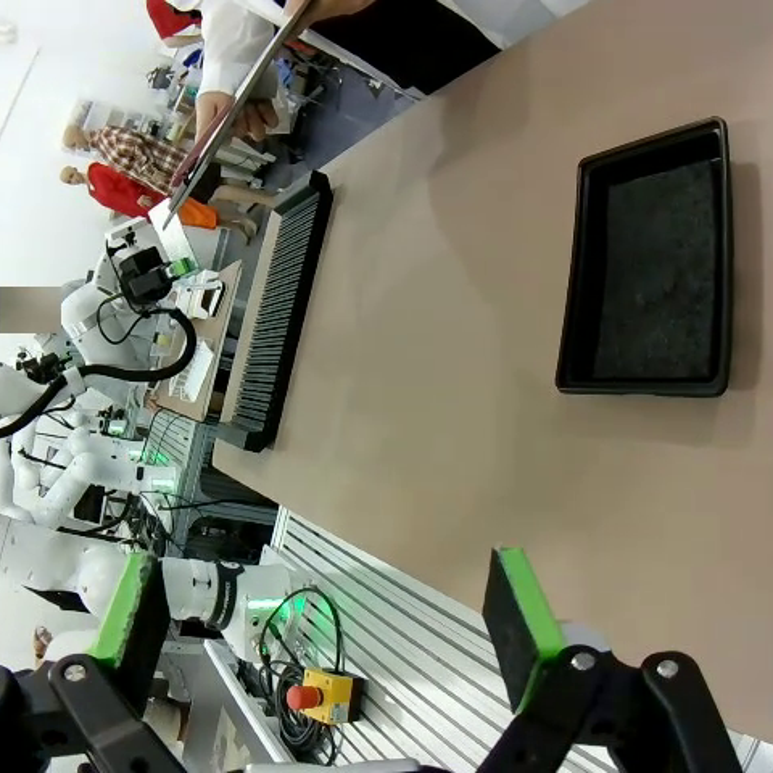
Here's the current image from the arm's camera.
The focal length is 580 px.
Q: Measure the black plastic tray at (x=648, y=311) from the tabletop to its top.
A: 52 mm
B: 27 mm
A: B
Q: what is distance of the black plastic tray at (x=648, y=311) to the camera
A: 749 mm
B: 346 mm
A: B
